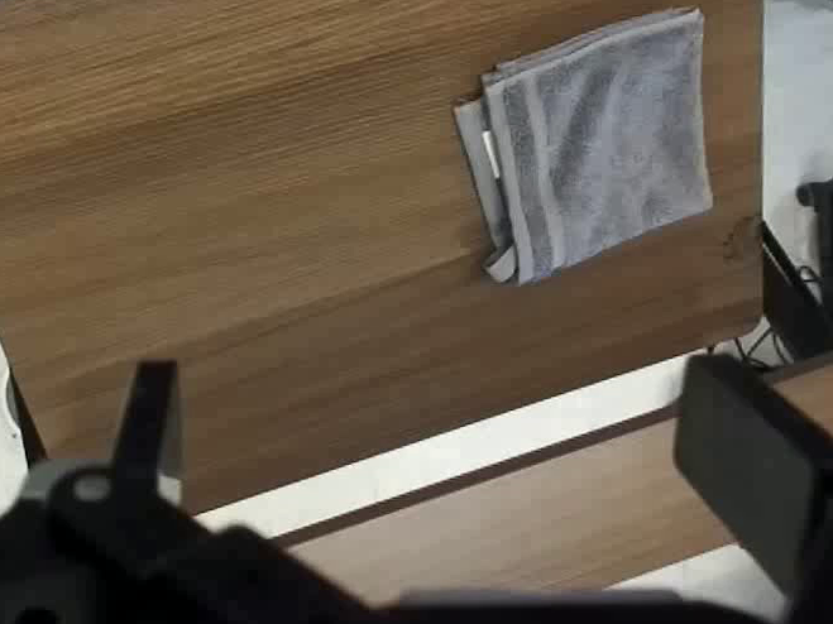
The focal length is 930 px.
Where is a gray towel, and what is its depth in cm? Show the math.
Pixel: (584, 126)
Edge pixels: (477, 187), (701, 107)
Size in the image = sqrt((701 - 477)^2 + (187 - 107)^2) = 238 px
Actual size ≈ 20.5 cm
Depth = focal length * actual size / size in the image = 930 * 20.5 / 238 = 80.1 cm
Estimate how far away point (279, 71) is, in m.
0.674
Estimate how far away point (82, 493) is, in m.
0.112
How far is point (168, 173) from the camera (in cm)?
68.5
